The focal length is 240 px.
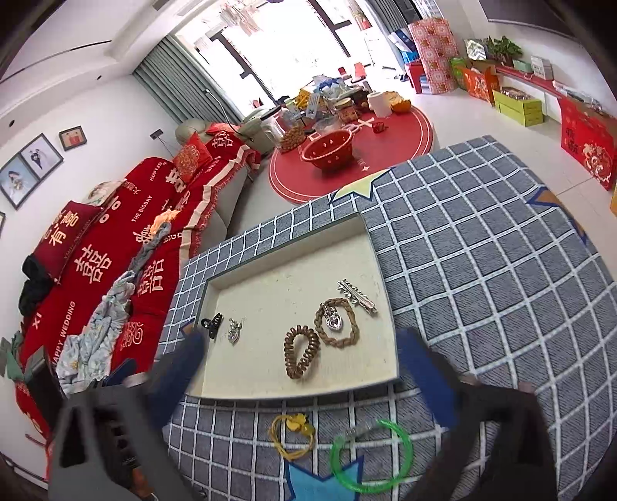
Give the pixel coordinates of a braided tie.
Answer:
(341,339)

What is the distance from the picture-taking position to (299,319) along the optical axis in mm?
287

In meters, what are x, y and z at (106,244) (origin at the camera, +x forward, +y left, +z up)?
(1.212, 1.339, 0.129)

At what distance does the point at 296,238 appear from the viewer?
1.089 feet

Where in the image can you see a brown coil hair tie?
[302,353]

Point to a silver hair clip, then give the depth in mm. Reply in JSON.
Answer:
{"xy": [356, 295], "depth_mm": 258}

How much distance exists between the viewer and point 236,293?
38.7 cm

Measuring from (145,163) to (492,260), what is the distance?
2513 millimetres

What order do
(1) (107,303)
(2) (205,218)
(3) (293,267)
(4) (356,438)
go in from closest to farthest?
1. (4) (356,438)
2. (3) (293,267)
3. (1) (107,303)
4. (2) (205,218)

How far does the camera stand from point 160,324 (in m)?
0.860

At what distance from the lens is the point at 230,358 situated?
307 millimetres

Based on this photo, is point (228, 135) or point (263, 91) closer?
point (228, 135)

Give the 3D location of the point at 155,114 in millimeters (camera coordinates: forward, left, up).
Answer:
(2268, 1978, 2011)

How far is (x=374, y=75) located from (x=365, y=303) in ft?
14.044

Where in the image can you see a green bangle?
(372,456)

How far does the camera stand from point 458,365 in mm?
163

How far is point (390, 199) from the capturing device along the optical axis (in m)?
0.327

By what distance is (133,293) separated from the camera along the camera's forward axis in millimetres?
1003

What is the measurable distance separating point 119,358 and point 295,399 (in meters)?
0.982

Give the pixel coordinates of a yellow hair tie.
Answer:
(291, 435)

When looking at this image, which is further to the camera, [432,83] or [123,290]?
[432,83]

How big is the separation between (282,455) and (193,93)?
11.815 ft
